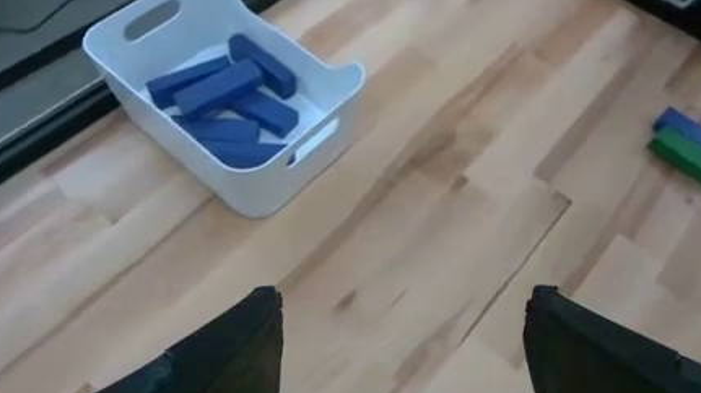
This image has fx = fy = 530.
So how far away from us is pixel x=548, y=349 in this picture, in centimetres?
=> ~9.1 centimetres
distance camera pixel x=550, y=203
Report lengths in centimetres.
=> ~44.8 centimetres
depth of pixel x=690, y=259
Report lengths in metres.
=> ~0.426 metres
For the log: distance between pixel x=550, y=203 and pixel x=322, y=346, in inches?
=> ~9.0 inches
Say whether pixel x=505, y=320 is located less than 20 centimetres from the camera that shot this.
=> no
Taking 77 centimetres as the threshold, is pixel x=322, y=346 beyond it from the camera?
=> no
